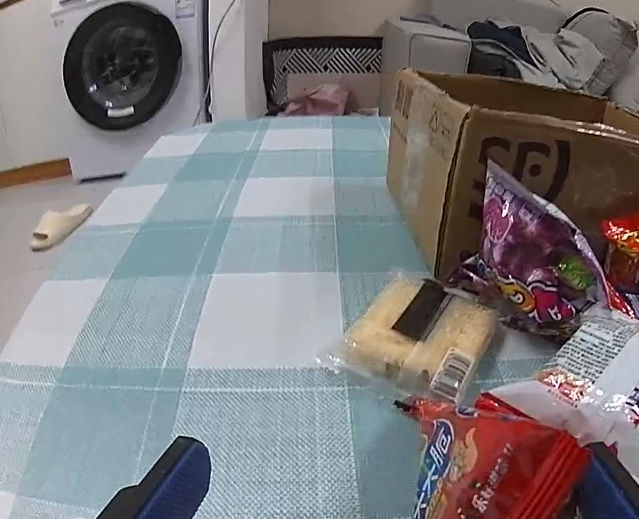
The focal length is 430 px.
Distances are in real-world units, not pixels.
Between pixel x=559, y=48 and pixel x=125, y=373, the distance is sixty-seven inches.
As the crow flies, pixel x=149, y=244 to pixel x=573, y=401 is eleven inches.
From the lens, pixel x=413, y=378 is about seven inches away.
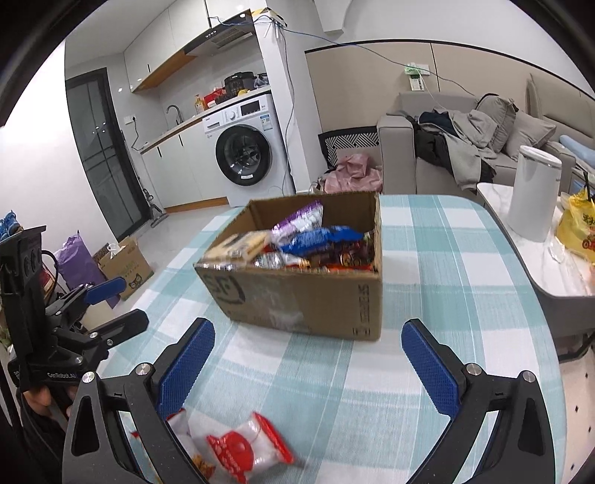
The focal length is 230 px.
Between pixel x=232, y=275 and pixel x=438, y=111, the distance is sixty-eight inches.
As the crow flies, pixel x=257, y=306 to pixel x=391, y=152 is forty-four inches.
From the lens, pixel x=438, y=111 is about forty-six inches away.
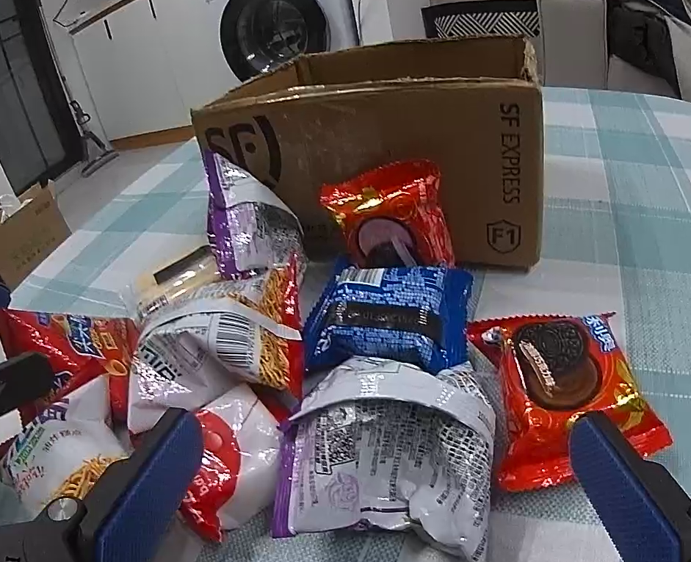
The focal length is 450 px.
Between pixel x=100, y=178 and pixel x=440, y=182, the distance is ninety-eight inches.
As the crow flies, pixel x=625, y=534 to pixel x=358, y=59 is fourteen inches.
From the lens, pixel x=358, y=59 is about thirteen inches away.
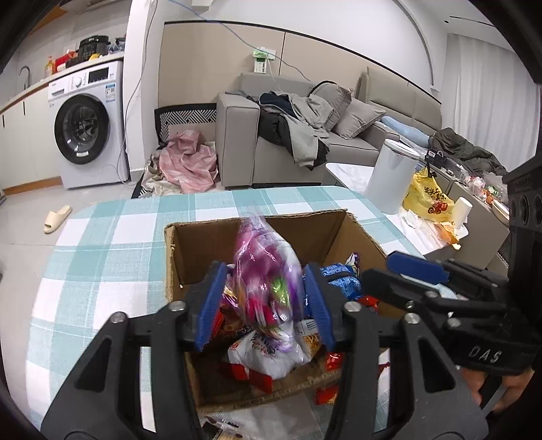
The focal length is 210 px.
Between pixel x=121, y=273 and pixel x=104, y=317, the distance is three inches.
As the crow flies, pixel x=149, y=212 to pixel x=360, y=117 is sixty-three inches.
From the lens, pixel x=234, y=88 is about sixty-one inches away.
